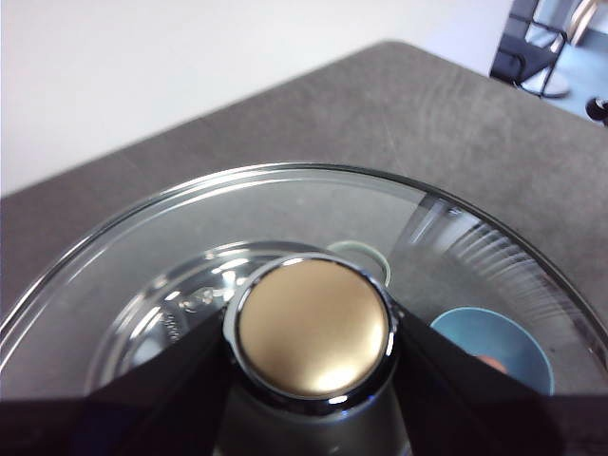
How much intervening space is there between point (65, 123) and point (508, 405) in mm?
725

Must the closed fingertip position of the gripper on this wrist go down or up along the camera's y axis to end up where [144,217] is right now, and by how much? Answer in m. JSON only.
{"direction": "up", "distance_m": 0.032}

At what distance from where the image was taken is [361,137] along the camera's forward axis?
774 mm

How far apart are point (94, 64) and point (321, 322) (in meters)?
0.670

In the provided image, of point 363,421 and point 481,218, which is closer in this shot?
point 363,421

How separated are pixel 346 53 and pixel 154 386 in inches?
41.01

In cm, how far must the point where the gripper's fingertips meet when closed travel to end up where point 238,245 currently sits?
8.0

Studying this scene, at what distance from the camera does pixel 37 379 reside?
0.572 feet

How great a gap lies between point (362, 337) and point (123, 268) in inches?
5.02

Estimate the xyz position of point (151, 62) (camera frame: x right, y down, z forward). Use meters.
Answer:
(-0.254, -0.265, 0.691)

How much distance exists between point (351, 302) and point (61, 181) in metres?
0.701

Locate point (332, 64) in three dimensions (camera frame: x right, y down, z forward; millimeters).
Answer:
(50, -378, 992)

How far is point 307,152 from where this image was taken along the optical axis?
739 mm

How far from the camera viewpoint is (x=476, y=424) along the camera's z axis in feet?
0.240

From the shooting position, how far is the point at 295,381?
0.294 ft

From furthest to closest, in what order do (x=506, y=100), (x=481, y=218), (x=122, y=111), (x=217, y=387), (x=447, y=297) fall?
(x=506, y=100)
(x=122, y=111)
(x=447, y=297)
(x=481, y=218)
(x=217, y=387)

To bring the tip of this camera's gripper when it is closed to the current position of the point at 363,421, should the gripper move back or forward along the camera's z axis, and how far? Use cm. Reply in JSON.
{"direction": "back", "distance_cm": 2.0}

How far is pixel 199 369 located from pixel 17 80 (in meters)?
0.638

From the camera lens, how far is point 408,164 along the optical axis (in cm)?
71.7

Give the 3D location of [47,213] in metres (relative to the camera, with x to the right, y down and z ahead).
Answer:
(-0.378, -0.022, 0.623)

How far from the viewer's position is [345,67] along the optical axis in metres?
0.982

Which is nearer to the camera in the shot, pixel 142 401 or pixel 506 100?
pixel 142 401

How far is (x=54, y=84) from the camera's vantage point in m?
0.605

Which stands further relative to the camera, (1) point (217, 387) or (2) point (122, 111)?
(2) point (122, 111)

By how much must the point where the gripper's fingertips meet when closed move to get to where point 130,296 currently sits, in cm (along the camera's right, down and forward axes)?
(-7.7, 0.2, 5.3)

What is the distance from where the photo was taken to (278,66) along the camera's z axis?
2.939 feet

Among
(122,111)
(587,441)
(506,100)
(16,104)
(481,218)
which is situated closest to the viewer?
(587,441)
